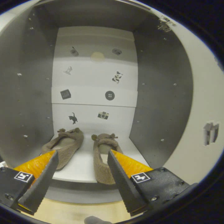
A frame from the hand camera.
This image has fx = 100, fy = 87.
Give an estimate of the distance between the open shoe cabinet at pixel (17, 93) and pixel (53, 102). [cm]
21.3
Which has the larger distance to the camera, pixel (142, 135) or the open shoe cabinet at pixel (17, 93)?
pixel (142, 135)
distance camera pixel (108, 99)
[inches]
15.5
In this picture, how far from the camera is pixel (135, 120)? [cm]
41.8
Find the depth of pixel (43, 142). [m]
0.270
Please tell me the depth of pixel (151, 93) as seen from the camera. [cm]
32.2
